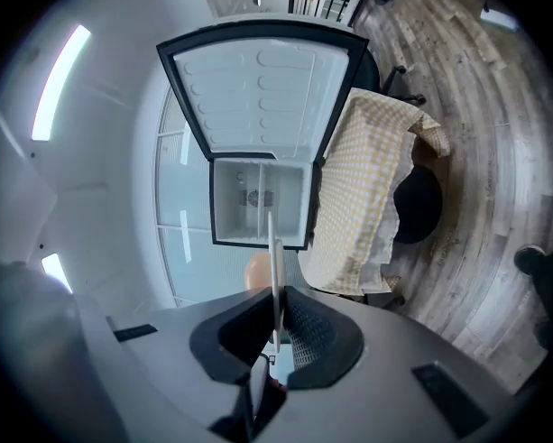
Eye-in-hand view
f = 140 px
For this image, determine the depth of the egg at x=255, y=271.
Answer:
5.3 in
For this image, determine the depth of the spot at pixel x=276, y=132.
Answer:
15.2 in
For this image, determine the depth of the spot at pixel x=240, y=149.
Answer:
17.5 in
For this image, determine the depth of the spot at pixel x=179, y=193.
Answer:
51.9 in
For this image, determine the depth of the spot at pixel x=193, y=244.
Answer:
56.7 in
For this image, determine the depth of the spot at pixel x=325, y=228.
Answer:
19.0 in
